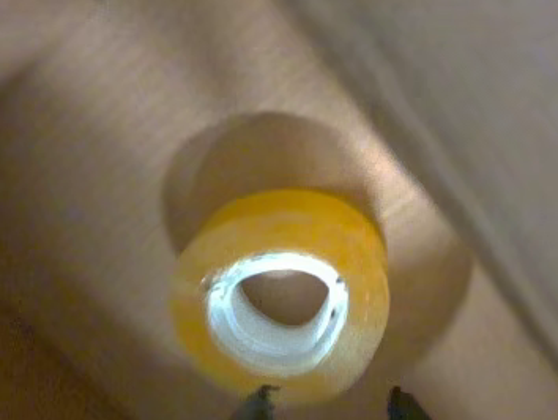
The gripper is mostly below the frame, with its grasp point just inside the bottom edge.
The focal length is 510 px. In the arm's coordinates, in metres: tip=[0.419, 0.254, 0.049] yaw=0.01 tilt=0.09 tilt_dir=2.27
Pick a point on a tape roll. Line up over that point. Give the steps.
Tape roll: at (290, 229)
Where the gripper would land: (341, 320)
Error right in the picture ≈ -0.012 m
Error up in the picture ≈ 0.023 m
Picture right, in the arm's axes = (cos(yaw), sin(yaw)) = (cos(0.01), sin(0.01)) = (1.000, 0.010)
Picture up, in the arm's axes = (-sin(yaw), cos(yaw)) = (-0.010, 1.000)
Move = error right × picture right + error up × picture up = -0.012 × (1.000, 0.010) + 0.023 × (-0.010, 1.000) = (-0.012, 0.023) m
Goal = tip + move = (0.419, 0.254) + (-0.012, 0.023) = (0.407, 0.277) m
Length of the move = √((-0.012)² + 0.023²) = 0.026 m
Already lined up (within 0.02 m)? 0.026 ≥ 0.02, so no
